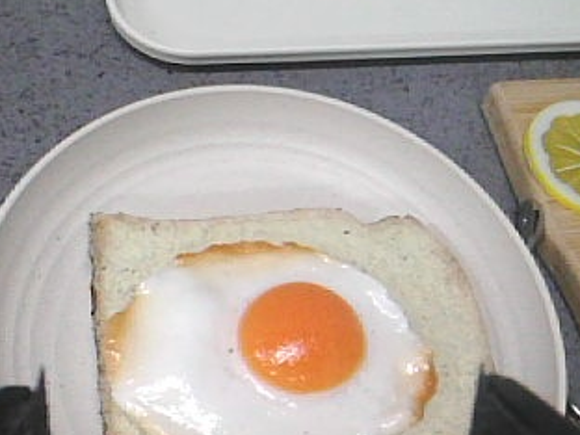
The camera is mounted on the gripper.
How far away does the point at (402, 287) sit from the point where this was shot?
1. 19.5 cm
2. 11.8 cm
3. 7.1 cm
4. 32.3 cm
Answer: 4
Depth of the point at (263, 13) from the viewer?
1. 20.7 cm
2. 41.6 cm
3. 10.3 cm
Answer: 2
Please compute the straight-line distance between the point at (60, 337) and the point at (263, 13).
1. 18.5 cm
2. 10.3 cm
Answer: 1
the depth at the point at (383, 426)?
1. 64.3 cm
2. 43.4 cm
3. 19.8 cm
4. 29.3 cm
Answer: 4
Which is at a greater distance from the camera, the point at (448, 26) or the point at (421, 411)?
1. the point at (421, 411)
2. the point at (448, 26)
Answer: 2
